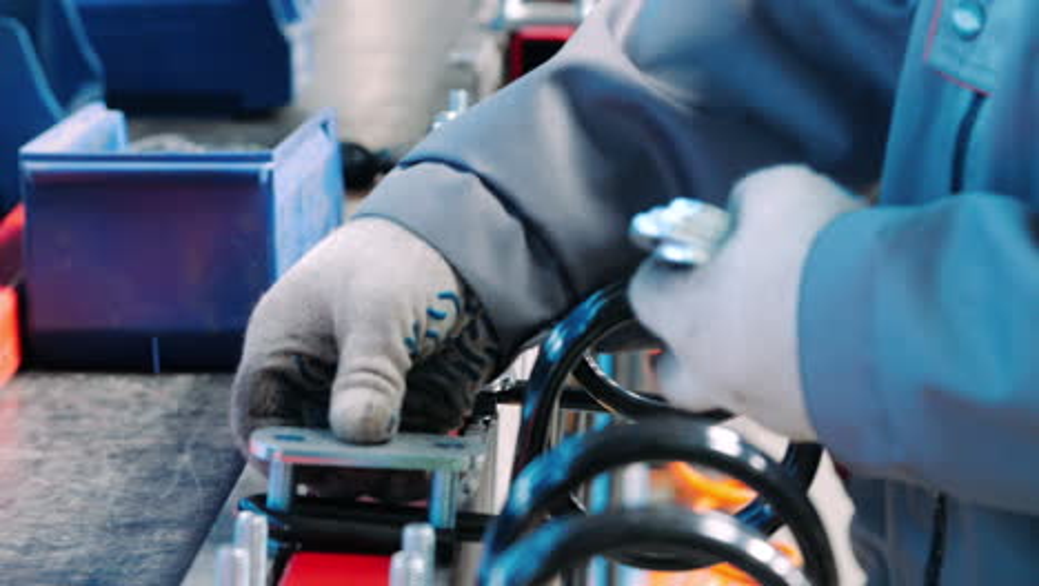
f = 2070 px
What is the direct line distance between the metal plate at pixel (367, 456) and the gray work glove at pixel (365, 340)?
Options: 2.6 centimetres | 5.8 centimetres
5.8 centimetres
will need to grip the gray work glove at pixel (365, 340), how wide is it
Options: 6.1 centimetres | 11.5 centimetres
11.5 centimetres
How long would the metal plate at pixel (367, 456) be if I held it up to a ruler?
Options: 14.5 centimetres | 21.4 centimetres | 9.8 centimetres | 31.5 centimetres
9.8 centimetres
